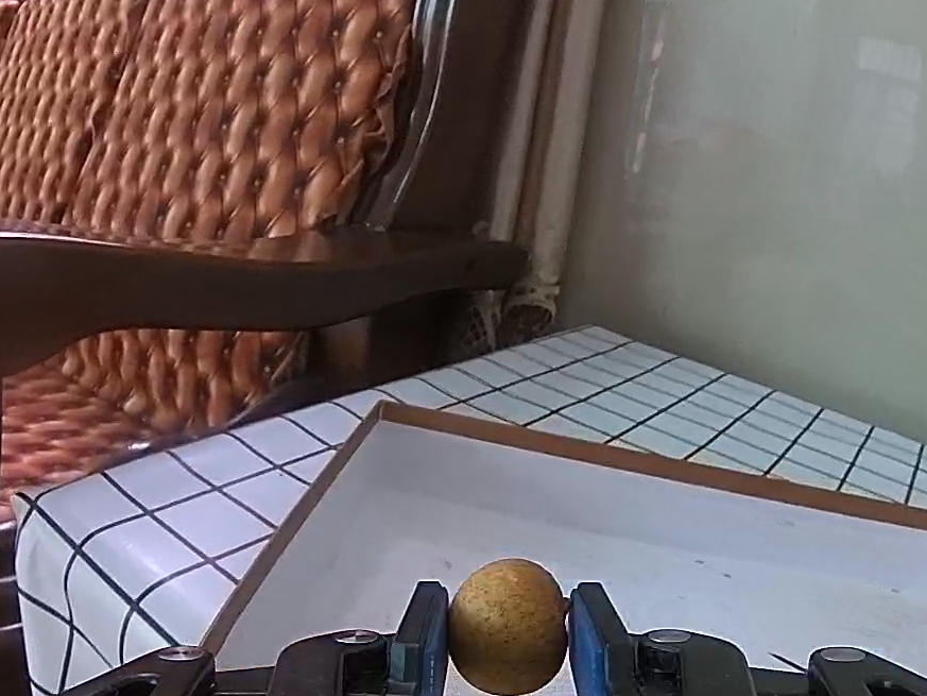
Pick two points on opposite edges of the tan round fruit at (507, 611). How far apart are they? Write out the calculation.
Physical span ~ 2.3 cm
Opposite edges: (507, 559), (507, 695)
Apparent span = 695 - 559 = 136 px
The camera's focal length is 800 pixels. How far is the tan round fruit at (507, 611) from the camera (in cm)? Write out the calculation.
Depth = focal length * physical span / apparent span = 800 * 2.3 / 136 = 13.5 cm
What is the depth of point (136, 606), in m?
0.278
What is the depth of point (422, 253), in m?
0.614
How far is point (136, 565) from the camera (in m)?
0.295
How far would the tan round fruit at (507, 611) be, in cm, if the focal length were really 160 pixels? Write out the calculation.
Depth = focal length * physical span / apparent span = 160 * 2.3 / 136 = 2.7 cm
